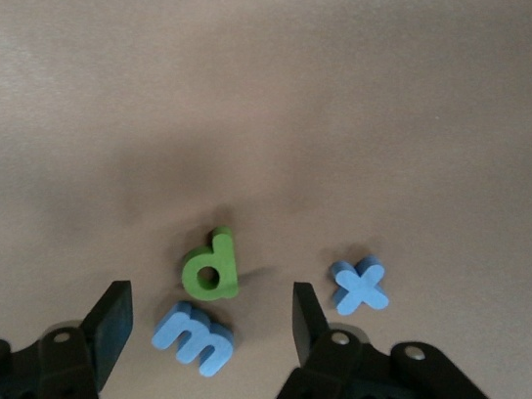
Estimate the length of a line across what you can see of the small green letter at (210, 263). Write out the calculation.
Real size ≈ 2.2 cm
Edge pixels: (184, 267), (235, 261)
Size in pixels = sqrt((235 - 184)^2 + (267 - 261)^2) = 51 px
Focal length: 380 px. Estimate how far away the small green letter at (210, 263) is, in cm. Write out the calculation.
Distance from the camera = focal length * real size / size in pixels = 380 * 2.2 / 51 = 16.4 cm
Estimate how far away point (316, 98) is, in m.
0.153
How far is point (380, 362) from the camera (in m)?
0.108
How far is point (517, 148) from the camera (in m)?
0.161
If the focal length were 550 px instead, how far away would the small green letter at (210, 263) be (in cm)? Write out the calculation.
Distance from the camera = focal length * real size / size in pixels = 550 * 2.2 / 51 = 23.7 cm
